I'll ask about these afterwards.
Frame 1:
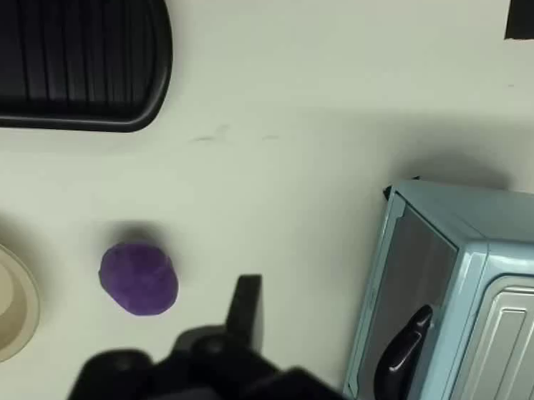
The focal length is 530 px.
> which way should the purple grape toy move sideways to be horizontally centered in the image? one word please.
right
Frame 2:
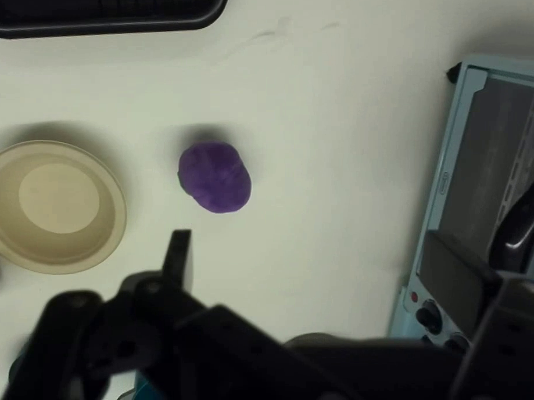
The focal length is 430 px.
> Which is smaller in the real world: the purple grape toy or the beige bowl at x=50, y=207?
purple grape toy
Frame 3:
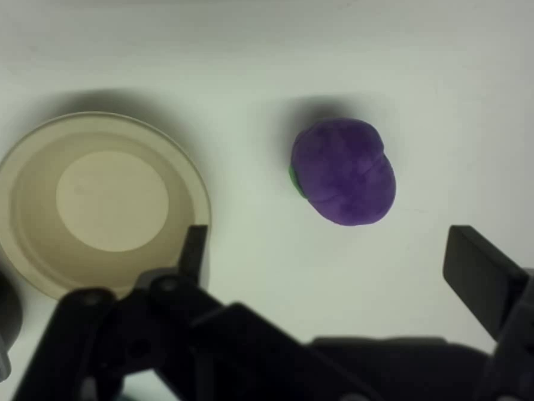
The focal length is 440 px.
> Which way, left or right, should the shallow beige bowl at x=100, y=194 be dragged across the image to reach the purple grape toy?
right
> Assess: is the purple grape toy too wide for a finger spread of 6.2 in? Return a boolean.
false
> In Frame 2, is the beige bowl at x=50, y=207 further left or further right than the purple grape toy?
left
